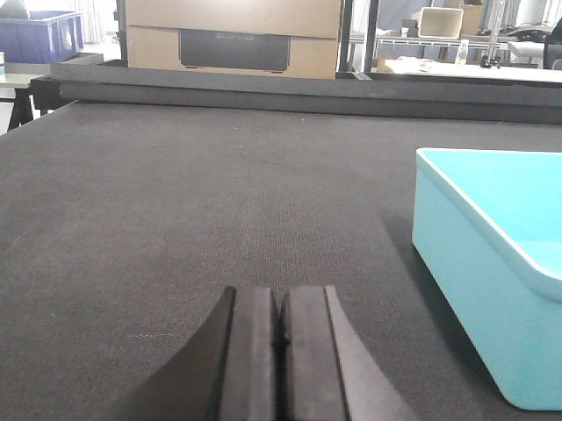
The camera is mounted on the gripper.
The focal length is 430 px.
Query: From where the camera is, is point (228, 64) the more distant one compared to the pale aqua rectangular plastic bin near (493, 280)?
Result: yep
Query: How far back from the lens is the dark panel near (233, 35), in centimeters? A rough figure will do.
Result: about 97 centimeters
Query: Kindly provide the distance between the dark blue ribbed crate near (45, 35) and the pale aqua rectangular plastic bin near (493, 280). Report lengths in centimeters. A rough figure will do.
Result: about 162 centimeters
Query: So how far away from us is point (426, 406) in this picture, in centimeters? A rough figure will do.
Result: about 28 centimeters
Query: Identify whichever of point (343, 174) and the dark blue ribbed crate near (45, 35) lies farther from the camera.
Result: the dark blue ribbed crate near (45, 35)
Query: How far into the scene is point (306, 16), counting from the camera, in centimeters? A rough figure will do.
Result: about 97 centimeters
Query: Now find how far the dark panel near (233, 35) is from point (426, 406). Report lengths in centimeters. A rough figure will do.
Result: about 85 centimeters
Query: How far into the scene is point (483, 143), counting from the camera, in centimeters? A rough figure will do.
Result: about 85 centimeters
